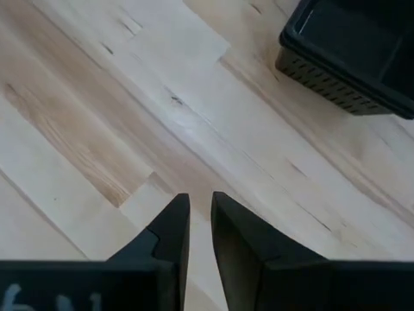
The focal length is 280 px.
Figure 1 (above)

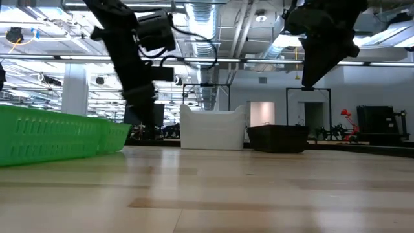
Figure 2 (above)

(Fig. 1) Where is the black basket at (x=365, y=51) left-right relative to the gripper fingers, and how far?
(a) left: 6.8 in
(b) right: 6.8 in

b

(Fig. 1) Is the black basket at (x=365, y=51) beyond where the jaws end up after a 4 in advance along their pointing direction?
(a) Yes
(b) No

a

